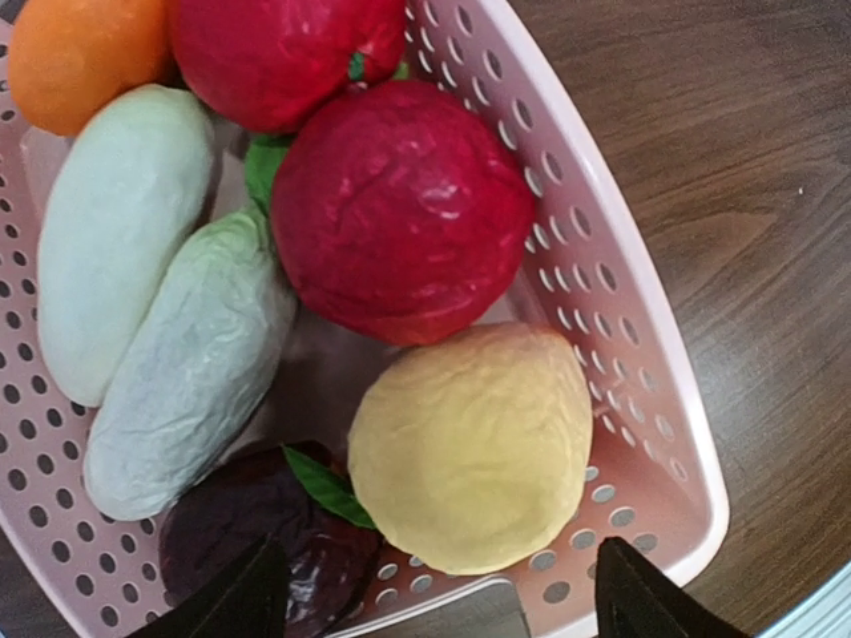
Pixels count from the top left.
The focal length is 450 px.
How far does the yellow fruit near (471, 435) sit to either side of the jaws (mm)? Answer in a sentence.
The left/right gap between the gripper fingers and the yellow fruit near (471, 435) measures 7 mm right.
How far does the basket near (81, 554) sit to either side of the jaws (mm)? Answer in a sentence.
The left/right gap between the gripper fingers and the basket near (81, 554) measures 131 mm left.
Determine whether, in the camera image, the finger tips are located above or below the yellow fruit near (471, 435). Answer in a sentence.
The finger tips appear below the yellow fruit near (471, 435) in the camera image.
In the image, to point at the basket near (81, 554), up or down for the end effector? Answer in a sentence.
For pointing at the basket near (81, 554), the required shift in the wrist image is down.
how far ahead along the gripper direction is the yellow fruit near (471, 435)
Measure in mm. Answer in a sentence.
Moving straight along its axis, the tool tip reaches the level of the yellow fruit near (471, 435) after 22 mm.
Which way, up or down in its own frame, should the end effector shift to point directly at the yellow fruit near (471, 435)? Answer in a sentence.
In the end effector's frame, the vertical direction toward the yellow fruit near (471, 435) is up.
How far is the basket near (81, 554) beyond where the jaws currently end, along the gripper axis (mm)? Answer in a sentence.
The fingertips would draw level with the basket near (81, 554) after a forward move of 6 mm.
